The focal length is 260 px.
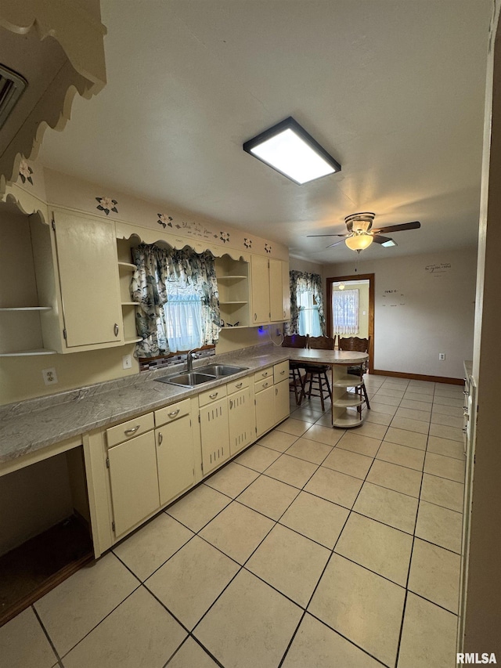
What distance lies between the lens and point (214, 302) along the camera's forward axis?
10.1ft

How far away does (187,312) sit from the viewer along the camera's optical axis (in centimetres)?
293

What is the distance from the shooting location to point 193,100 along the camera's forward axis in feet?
3.80

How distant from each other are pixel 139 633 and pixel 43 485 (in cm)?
116

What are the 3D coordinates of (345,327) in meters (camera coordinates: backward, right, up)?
(-7.61, 2.74, 0.18)

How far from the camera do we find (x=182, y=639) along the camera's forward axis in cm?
126

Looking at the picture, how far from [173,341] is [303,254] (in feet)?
10.2

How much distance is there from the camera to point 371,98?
118 cm

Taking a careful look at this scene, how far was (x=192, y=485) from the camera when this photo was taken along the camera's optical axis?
7.29 feet

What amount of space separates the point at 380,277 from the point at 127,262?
4.91m

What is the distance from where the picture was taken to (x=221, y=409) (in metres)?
2.47

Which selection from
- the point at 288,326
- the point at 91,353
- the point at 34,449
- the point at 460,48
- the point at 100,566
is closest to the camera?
the point at 460,48

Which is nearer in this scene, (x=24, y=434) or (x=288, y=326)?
(x=24, y=434)

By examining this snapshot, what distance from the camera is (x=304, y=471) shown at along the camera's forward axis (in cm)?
247

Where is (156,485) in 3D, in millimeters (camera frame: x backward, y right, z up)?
(-1943, -694, -1112)

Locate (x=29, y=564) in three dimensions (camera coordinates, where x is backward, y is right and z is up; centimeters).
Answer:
(-164, -138, -143)

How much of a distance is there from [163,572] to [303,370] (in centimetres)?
412

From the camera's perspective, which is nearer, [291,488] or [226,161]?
[226,161]

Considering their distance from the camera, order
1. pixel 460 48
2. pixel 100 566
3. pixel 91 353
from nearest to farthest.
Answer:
pixel 460 48
pixel 100 566
pixel 91 353

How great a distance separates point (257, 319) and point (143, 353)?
1.51 meters

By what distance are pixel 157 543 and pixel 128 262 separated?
7.18 feet

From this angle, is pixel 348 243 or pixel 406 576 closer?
pixel 406 576

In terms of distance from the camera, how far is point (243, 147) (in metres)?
1.47
